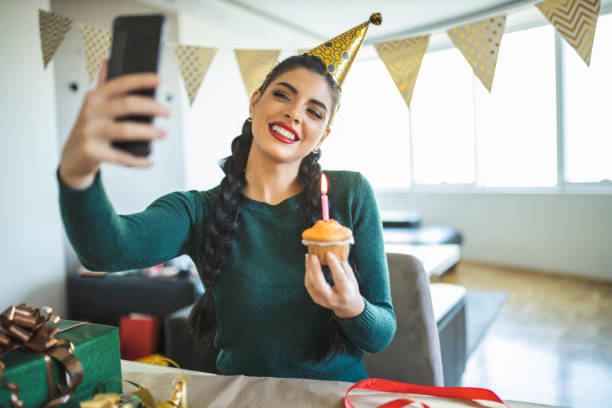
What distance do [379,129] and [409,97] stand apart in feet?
15.4

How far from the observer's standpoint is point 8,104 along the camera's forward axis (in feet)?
9.77

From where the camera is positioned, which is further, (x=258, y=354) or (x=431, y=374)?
(x=431, y=374)

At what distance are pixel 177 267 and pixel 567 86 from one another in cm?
449

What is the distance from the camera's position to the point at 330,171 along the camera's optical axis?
49.4 inches

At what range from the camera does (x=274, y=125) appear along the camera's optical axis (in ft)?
3.47

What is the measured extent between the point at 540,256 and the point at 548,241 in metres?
0.20

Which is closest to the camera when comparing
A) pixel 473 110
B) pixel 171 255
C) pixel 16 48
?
pixel 171 255

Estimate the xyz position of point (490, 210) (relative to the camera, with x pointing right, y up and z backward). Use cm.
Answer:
(238, -8, -536)

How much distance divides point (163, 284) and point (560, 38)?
4787 mm

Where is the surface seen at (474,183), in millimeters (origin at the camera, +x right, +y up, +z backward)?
(2297, 279, -5664)

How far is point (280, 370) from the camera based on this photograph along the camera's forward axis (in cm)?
108

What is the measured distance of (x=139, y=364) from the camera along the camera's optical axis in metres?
1.00

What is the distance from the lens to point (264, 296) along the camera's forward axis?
1070 mm

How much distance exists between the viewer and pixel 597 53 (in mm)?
4297

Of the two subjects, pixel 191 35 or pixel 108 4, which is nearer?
pixel 108 4

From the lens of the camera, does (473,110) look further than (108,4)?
Yes

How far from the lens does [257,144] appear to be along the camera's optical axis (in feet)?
3.70

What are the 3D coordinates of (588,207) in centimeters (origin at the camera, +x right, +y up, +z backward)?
(306, -4, -450)

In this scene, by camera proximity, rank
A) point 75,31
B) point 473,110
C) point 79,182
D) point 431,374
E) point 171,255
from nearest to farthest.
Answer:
point 79,182 → point 171,255 → point 431,374 → point 75,31 → point 473,110

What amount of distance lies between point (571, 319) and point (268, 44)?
15.2 ft

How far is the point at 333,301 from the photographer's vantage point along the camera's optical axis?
31.1 inches

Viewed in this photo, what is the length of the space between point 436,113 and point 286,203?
5307 millimetres
